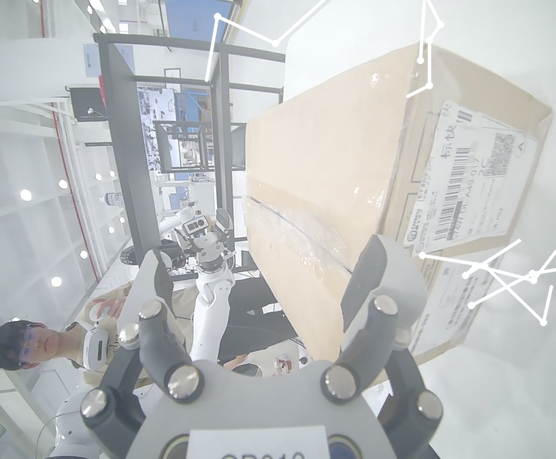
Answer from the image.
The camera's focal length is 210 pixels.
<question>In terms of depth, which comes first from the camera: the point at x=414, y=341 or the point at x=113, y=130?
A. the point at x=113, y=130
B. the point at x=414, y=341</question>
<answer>B. the point at x=414, y=341</answer>
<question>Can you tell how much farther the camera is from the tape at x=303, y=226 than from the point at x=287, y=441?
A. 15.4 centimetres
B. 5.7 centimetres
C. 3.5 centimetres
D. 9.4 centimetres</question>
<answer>A. 15.4 centimetres</answer>
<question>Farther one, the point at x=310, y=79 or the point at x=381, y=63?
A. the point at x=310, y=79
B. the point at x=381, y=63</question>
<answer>A. the point at x=310, y=79</answer>
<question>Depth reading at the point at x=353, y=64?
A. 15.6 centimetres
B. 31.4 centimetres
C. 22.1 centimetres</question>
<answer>B. 31.4 centimetres</answer>
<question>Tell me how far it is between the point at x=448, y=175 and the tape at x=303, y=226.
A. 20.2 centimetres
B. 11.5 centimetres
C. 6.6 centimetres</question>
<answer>B. 11.5 centimetres</answer>
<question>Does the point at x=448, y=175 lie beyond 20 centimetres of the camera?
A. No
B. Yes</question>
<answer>A. No</answer>
